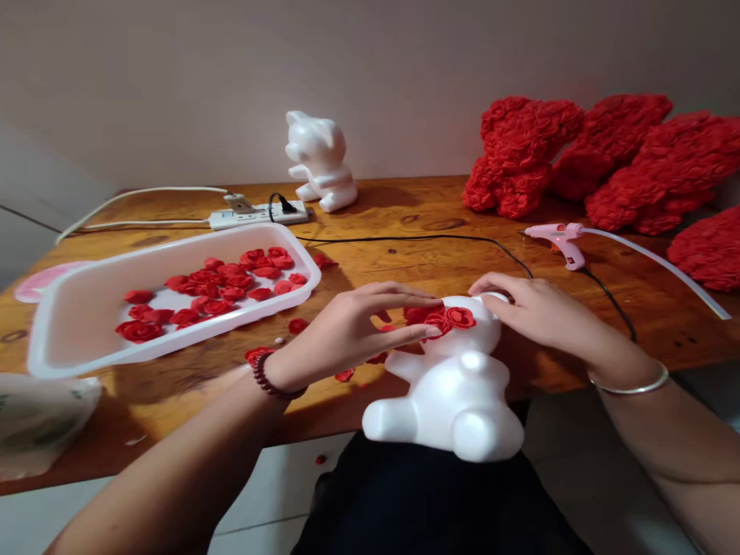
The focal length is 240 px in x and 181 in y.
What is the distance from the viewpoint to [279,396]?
190mm

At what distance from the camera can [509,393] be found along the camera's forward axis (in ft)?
0.834

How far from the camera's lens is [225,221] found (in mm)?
516

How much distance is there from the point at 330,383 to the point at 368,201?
48.6cm

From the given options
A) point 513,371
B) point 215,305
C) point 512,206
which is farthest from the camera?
point 512,206

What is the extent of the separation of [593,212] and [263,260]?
64.1 centimetres

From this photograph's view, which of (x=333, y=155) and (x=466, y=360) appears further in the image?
(x=333, y=155)

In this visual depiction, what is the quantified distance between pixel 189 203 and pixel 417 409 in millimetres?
701

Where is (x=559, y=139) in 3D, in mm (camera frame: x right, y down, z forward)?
(306, -299, 348)

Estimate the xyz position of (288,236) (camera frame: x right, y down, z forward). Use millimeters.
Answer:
(-117, -80, 395)

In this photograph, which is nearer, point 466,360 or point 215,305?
point 466,360

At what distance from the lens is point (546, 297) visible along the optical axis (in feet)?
0.643

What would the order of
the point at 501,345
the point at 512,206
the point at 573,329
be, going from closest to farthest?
the point at 573,329 < the point at 501,345 < the point at 512,206

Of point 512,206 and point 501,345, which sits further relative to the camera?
point 512,206

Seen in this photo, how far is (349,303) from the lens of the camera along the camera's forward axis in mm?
203

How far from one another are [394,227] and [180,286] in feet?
1.201

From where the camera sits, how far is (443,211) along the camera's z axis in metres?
0.524

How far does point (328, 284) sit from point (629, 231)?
24.67 inches

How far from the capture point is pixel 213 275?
0.417 metres

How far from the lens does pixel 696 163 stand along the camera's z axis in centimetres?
28.0

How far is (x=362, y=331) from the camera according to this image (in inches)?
7.80

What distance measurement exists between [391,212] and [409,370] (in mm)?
437

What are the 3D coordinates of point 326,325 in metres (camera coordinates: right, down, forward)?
(-0.032, 0.050, 0.201)
